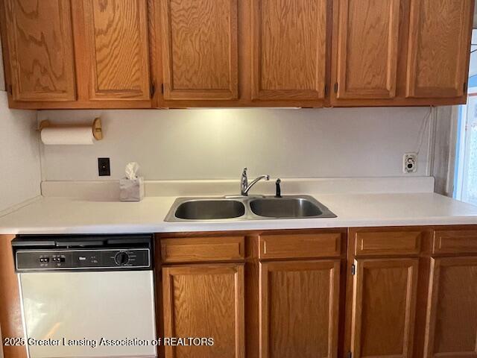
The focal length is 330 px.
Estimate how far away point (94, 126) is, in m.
1.90
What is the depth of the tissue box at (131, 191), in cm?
188.3
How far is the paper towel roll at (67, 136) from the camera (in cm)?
185.0
